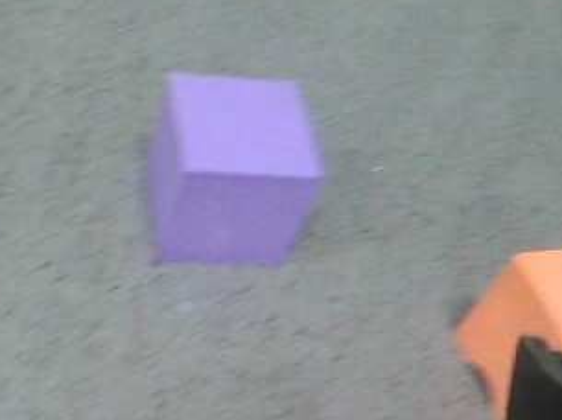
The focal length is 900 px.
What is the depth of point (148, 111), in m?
0.470
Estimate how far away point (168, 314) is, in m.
0.386
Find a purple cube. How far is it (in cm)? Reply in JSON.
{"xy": [236, 170], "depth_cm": 36.7}
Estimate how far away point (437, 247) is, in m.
0.445
